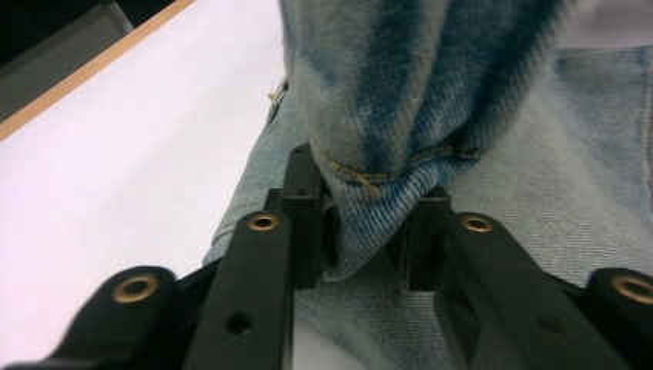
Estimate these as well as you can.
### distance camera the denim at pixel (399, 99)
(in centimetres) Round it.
Depth: 7 cm.

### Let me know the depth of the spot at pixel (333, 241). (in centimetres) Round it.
I'd say 9 cm.

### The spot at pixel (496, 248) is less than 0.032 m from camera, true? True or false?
false

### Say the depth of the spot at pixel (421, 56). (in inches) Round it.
3 in, roughly.

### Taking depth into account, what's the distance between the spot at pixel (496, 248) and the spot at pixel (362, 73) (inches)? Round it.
I'd say 2 in.

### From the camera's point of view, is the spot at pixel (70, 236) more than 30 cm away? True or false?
false

